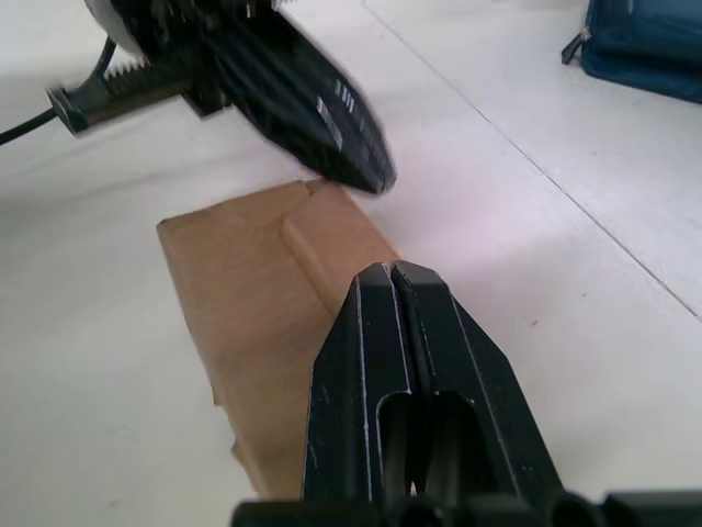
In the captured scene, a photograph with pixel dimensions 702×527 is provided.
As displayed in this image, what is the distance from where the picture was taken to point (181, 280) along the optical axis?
12.9 centimetres

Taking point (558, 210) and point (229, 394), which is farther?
point (558, 210)

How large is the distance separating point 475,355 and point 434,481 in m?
0.019

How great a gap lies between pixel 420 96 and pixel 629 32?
0.558 ft

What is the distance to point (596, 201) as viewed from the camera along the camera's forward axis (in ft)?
0.844

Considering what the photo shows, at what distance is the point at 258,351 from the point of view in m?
0.112

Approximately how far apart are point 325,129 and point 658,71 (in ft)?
1.137

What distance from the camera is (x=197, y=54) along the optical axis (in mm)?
139

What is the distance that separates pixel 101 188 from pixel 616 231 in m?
0.294

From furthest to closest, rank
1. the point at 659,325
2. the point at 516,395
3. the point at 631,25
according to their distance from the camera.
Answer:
the point at 631,25
the point at 659,325
the point at 516,395

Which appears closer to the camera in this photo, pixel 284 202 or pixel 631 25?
pixel 284 202

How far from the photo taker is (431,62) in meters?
0.347

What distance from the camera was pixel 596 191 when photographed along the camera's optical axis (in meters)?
0.263

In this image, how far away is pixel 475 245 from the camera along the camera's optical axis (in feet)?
0.756

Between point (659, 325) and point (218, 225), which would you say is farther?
point (659, 325)

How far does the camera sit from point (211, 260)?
13.3 centimetres

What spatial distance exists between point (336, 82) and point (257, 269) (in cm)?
6.0

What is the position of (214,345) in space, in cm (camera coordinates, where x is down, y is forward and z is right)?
(2.4, 11.5, -3.6)

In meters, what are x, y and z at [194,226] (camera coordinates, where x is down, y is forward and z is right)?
(-0.010, 0.140, -0.050)

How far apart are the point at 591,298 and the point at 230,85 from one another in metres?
0.192

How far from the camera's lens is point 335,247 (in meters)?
0.132

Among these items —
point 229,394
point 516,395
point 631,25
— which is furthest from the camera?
point 631,25

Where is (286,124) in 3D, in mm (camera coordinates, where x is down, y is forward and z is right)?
(-40, 130, -18)
